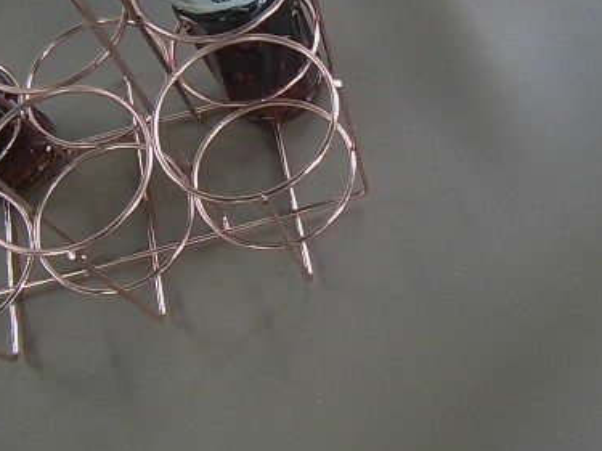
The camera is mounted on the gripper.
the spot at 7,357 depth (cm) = 45
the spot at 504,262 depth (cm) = 42
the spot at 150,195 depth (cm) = 47
